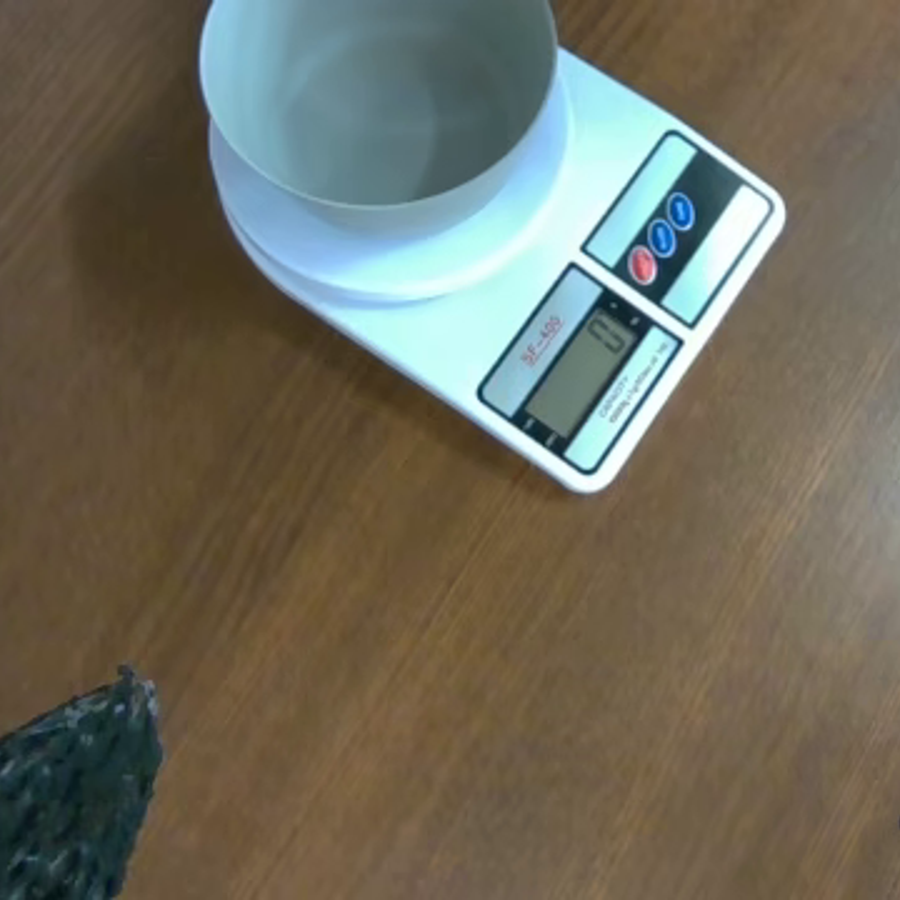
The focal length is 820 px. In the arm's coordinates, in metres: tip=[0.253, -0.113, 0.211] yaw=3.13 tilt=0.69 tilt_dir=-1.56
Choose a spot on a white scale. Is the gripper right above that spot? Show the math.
White scale: pixel (583, 278)
Where the gripper would land: (554, 672)
Gap right in the picture ≈ 0.010 m
Gap up in the picture ≈ 0.152 m
Picture right, in the arm's axes = (cos(yaw), sin(yaw)) = (cos(3.13), sin(3.13)) = (-1.000, 0.012)
Picture up, in the arm's axes = (-sin(yaw), cos(yaw)) = (-0.012, -1.000)
Move = gap right * picture right + gap up * picture up = 0.010 * (-1.000, 0.012) + 0.152 * (-0.012, -1.000) = (-0.012, -0.152) m
Goal = tip + move = (0.253, -0.113) + (-0.012, -0.152) = (0.241, -0.265) m
Length of the move = sqrt((-0.012)^2 + (-0.152)^2) = 0.152 m
Lined up (within 0.02 m)? 0.152 >= 0.02, so no
